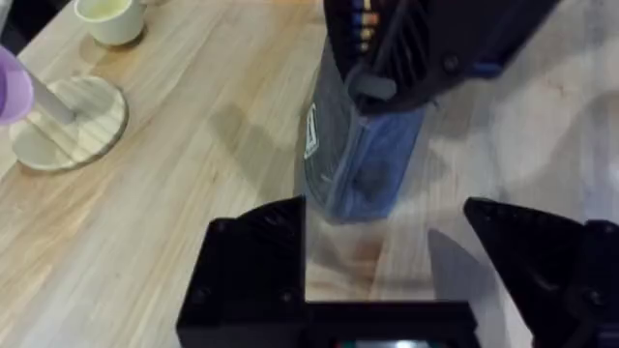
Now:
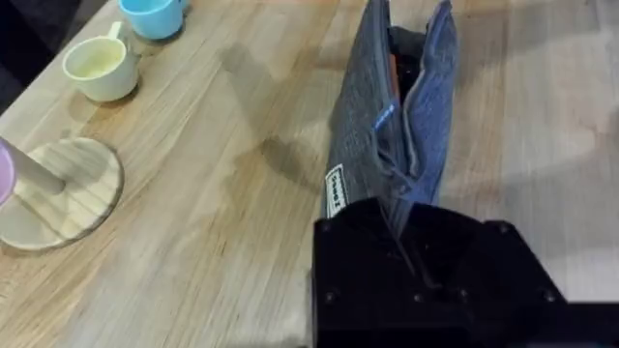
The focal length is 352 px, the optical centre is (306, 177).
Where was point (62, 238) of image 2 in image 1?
[73, 161]
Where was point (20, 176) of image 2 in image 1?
[37, 103]
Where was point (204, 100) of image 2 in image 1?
[204, 48]
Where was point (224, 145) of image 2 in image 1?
[220, 89]
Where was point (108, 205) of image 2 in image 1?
[114, 135]
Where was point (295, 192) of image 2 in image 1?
[281, 133]
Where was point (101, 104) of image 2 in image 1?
[108, 48]
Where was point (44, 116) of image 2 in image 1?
[56, 57]
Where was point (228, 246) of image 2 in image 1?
[219, 175]
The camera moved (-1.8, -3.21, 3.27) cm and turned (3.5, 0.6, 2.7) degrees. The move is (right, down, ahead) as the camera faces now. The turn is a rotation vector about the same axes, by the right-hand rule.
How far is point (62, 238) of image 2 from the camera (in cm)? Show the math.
Match in image 1: (73, 161)
Lens distortion: small
With the camera's turn undone = (73, 161) rotated by (-3.5, -0.6, -2.7) degrees = (68, 194)
Disparity in y = 194 − 238 = -44 px
Pixels from centre = 194 − 177 = 17 px
Depth = (focal length × move down − pixels from centre × move ahead) / disparity = (352 × (-3.21) − 17 × 3.27) / (-44) = (-1129.92 − 55.59) / (-44) = -1185.51 / (-44) = 26.9 cm
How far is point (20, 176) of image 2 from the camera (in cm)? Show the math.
Match in image 1: (37, 103)
Lens distortion: small
With the camera's turn undone = (37, 103) rotated by (-3.5, -0.6, -2.7) degrees = (31, 137)
Disparity in y = 137 − 176 = -39 px
Pixels from centre = 137 − 177 = -40 px
Depth = (focal length × move down − pixels from centre × move ahead) / disparity = (352 × (-3.21) − (-40) × 3.27) / (-39) = (-1129.92 − (-130.8)) / (-39) = -999.12 / (-39) = 25.6 cm
